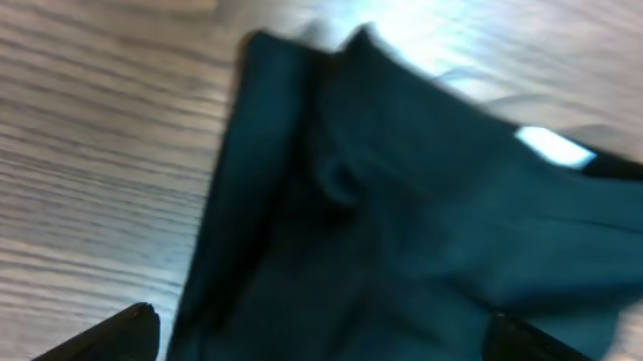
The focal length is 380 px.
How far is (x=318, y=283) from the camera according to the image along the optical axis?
18.4 cm

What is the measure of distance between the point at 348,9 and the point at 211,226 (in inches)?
4.26

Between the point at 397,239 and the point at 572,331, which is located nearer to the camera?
the point at 397,239

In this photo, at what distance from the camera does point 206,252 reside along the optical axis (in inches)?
6.80

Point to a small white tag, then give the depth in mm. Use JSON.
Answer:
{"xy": [554, 145], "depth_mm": 175}

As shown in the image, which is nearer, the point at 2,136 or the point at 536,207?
the point at 2,136

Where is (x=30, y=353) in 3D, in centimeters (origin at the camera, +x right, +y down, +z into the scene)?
(-14.2, 8.5, 18.0)

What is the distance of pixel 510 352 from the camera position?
8.1cm

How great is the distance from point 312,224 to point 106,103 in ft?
0.325

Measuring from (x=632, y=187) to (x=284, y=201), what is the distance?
0.171 metres

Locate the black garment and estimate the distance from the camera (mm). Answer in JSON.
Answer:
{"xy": [417, 249], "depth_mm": 183}

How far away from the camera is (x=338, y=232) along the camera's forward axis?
0.177 metres

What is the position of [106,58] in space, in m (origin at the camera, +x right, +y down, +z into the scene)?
(-0.082, -0.047, 0.144)

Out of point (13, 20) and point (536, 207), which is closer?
point (13, 20)

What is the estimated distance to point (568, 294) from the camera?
204 mm

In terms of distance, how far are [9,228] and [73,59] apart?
0.261 feet

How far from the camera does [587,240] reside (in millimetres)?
191

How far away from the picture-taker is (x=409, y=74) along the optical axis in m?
0.157

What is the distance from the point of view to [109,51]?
0.144 meters
